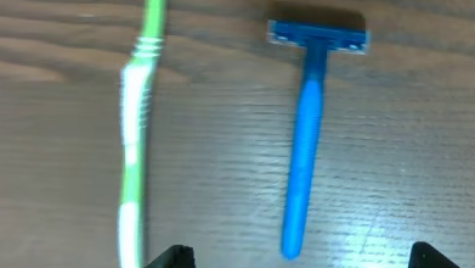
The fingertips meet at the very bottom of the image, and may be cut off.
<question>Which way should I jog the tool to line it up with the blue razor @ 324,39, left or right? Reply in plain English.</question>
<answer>To bring the tool in line with the blue razor @ 324,39, nudge it right.</answer>
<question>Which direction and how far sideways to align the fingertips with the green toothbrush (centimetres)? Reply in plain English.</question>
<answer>The side-to-side move that centers the gripper on the green toothbrush is 6.8cm left.</answer>
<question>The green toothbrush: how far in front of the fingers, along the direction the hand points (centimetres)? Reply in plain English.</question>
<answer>In the gripper's forward direction, the gap from the tips to the green toothbrush measures 9.7cm.</answer>
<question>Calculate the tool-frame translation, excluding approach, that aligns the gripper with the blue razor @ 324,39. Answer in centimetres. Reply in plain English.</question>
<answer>The in-plane displacement from the gripper axis to the blue razor @ 324,39 amounts to 1.5cm right and 3.1cm up.</answer>
